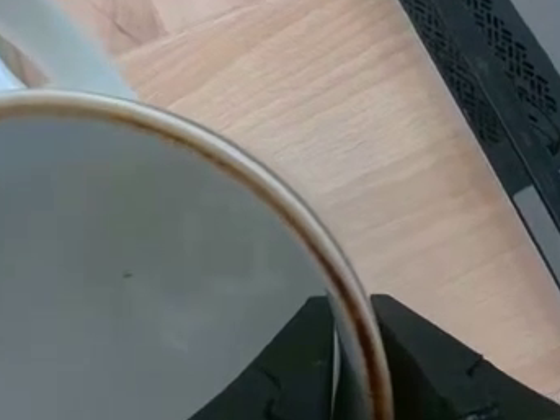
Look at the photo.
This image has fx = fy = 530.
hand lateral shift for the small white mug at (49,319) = Left 6 cm
